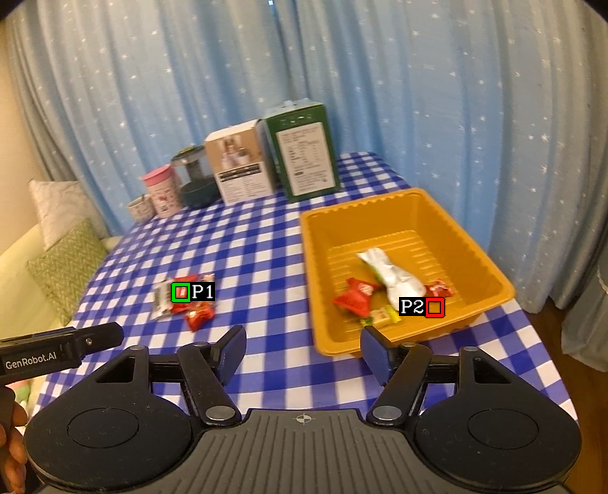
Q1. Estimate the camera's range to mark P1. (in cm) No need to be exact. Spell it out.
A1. forty-three centimetres

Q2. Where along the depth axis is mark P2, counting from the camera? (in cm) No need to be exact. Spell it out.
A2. thirty-three centimetres

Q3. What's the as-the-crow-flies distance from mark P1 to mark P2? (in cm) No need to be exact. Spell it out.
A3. thirty-eight centimetres

